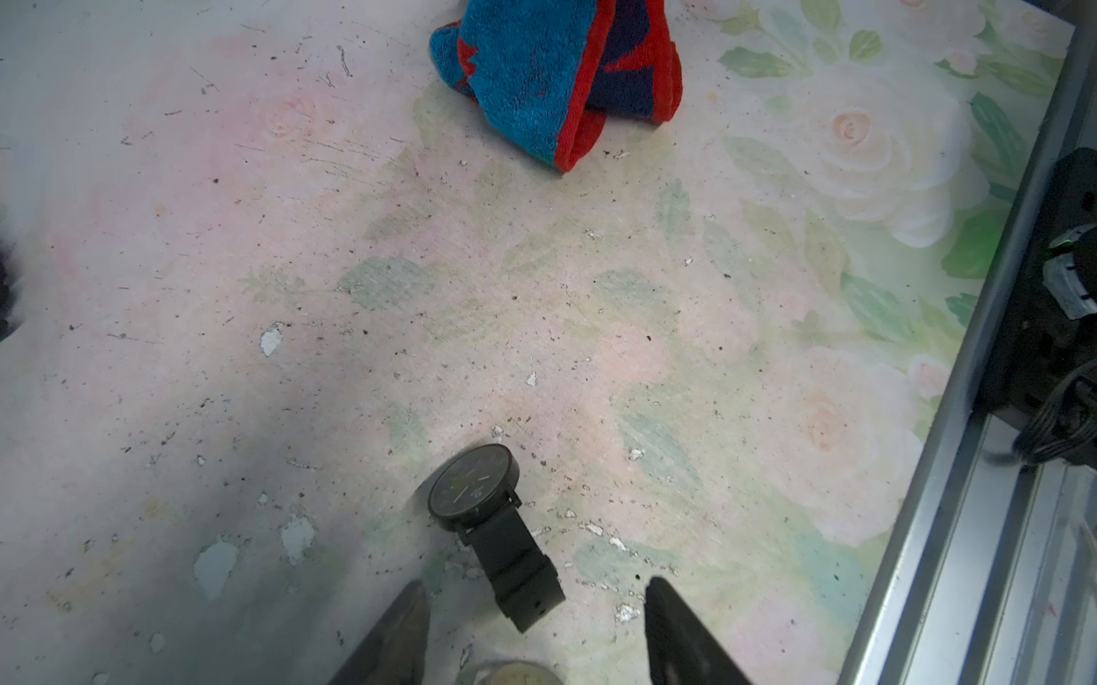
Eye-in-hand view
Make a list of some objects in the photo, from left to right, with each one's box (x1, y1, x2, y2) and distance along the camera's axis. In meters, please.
black wristwatch: [428, 444, 565, 632]; 0.146 m
blue red towel: [430, 0, 682, 171]; 0.198 m

